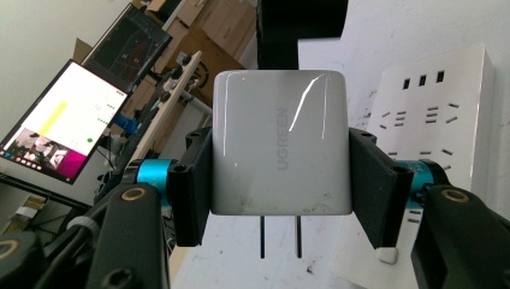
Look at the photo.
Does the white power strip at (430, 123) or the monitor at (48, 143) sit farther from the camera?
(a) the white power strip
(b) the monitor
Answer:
b
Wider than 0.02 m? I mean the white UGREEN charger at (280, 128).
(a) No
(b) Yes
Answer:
b
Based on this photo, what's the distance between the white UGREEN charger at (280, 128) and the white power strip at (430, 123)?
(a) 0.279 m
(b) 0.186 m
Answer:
b
